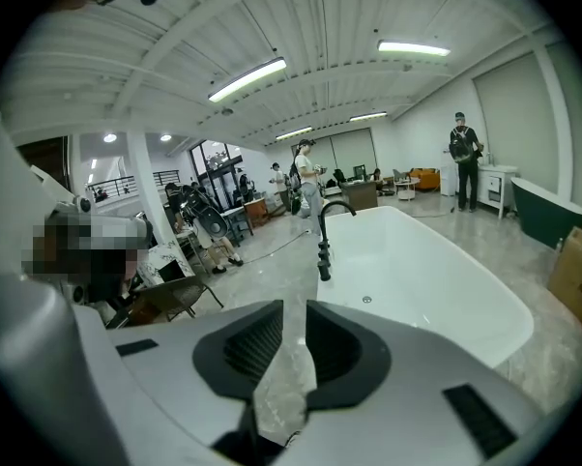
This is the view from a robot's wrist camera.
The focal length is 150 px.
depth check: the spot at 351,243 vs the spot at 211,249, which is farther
the spot at 211,249
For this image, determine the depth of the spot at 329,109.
11.3 ft
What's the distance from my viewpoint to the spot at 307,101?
9.2 ft
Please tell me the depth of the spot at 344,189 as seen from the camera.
7.9 ft
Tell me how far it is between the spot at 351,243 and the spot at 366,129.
17.6 ft
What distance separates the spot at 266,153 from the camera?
17.4 ft
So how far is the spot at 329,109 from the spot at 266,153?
9.4 ft
